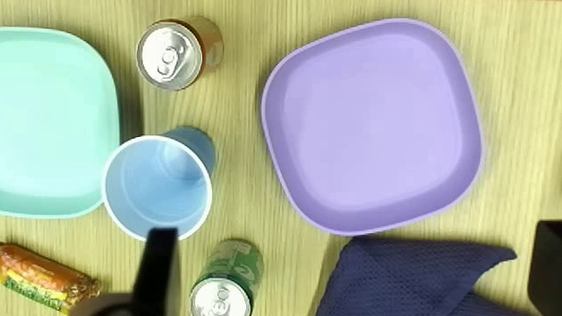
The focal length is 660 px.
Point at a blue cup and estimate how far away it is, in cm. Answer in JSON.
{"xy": [157, 169], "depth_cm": 60.7}
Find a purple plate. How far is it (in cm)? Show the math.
Pixel: (372, 132)
Opposite edges: (273, 159), (473, 95)
Apparent size = sqrt((473 - 273)**2 + (159 - 95)**2) = 210 px
Real size ~ 18.4 cm
Depth = focal length * real size / apparent size = 660 * 18.4 / 210 = 57.8 cm
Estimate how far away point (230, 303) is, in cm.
56.5
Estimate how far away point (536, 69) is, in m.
0.57
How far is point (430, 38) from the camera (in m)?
0.58
